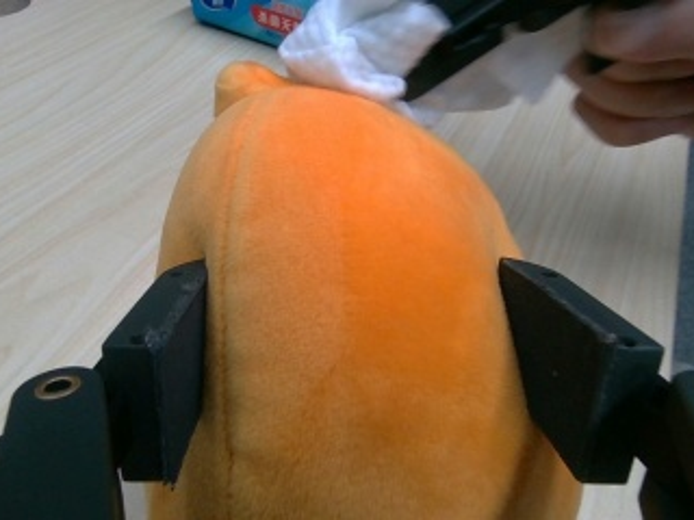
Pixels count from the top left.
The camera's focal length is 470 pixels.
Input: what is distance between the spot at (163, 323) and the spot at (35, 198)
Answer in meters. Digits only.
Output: 0.214
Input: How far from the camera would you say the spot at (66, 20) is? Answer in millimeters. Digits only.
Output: 354
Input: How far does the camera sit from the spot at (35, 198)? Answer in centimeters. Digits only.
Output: 23.1
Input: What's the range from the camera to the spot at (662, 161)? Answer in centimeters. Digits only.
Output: 29.9
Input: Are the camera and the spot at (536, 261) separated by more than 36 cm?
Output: No
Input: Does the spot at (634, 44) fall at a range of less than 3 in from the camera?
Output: No
